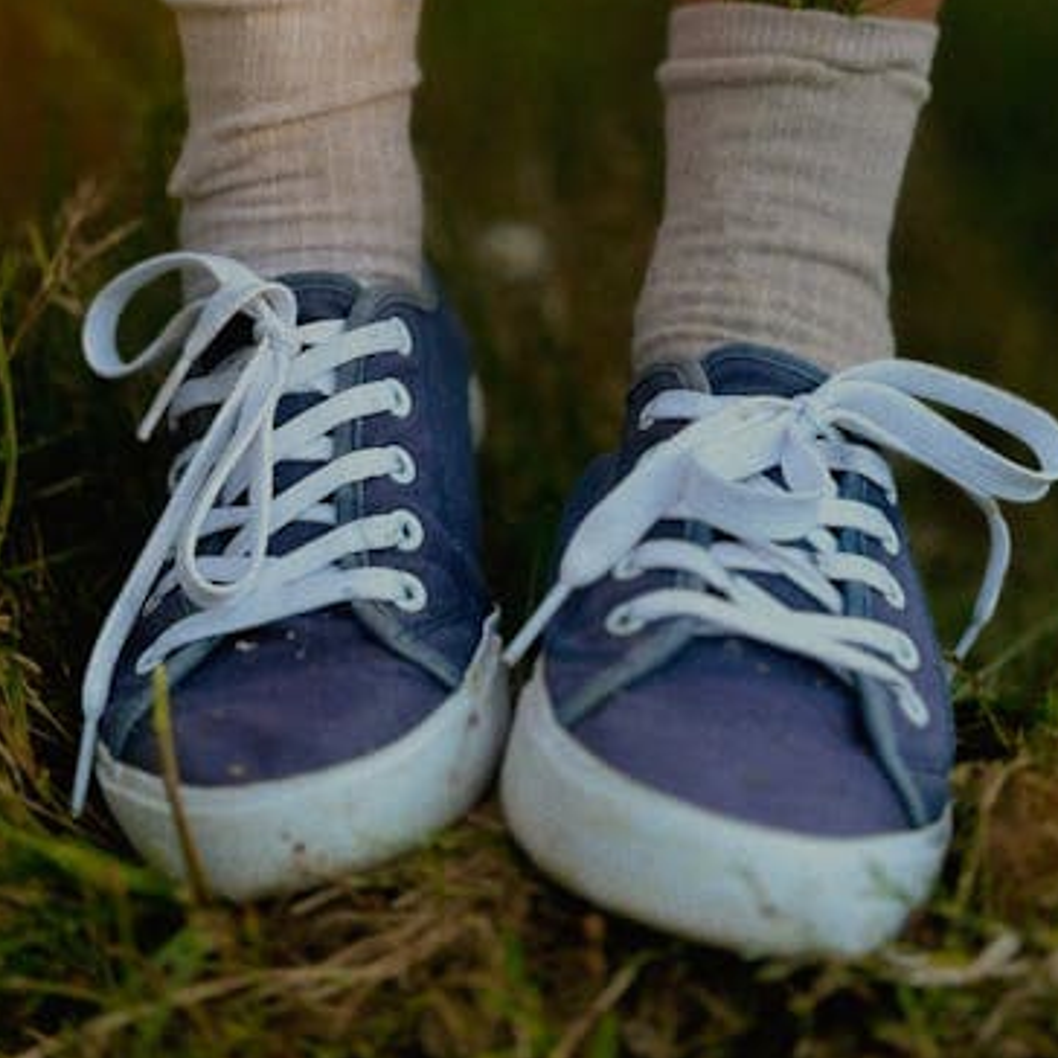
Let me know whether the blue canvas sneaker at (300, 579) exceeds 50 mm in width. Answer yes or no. yes
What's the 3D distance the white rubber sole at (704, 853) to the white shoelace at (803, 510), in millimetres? Somewhere around 105 mm.
